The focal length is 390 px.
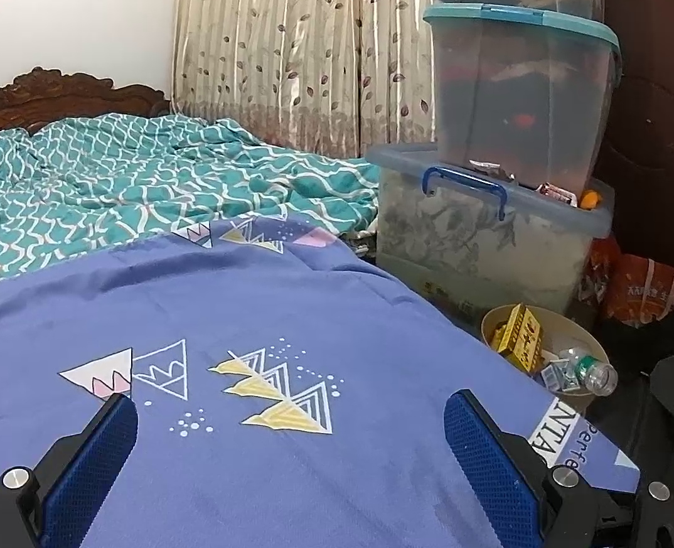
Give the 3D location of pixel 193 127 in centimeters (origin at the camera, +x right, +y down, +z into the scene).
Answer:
(-74.8, -79.6, 186.0)

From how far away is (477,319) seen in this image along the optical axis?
683 millimetres

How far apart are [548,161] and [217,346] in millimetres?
597

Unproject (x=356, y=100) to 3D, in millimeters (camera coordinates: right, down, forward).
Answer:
(93, -705, 1454)

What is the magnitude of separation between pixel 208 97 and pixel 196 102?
0.493 ft

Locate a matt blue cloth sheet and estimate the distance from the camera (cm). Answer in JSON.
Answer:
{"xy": [241, 499], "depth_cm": 24.2}

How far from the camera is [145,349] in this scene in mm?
389

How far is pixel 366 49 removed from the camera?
1.331 m

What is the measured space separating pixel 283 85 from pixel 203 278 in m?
1.426

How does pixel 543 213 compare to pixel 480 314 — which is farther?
pixel 480 314

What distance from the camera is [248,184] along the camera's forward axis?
43.70 inches

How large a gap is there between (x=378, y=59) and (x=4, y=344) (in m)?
1.460

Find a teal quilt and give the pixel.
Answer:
(128, 186)

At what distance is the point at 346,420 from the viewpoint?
1.081ft

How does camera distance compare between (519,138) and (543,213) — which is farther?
(519,138)

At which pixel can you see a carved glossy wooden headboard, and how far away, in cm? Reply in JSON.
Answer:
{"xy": [53, 95], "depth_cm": 161.0}

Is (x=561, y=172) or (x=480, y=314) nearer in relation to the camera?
(x=561, y=172)

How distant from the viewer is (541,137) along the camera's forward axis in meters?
0.567

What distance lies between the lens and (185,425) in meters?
0.300

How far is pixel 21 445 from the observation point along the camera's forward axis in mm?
230
